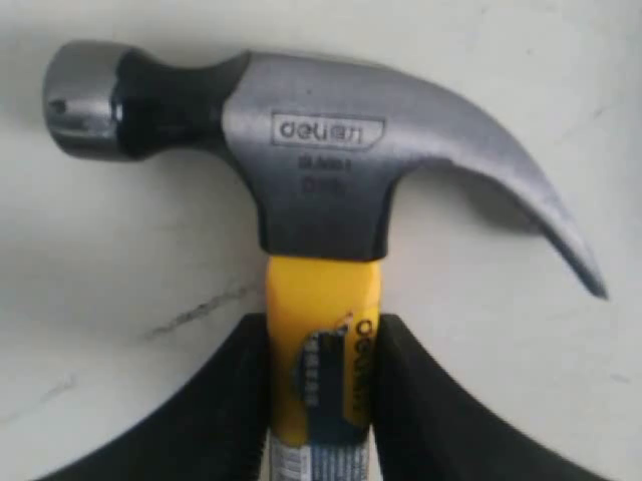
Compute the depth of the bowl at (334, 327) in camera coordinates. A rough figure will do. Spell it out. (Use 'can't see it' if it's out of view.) can't see it
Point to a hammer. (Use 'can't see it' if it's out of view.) (302, 170)
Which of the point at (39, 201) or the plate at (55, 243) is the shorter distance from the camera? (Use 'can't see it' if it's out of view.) can't see it
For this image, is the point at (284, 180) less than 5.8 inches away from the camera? Yes.
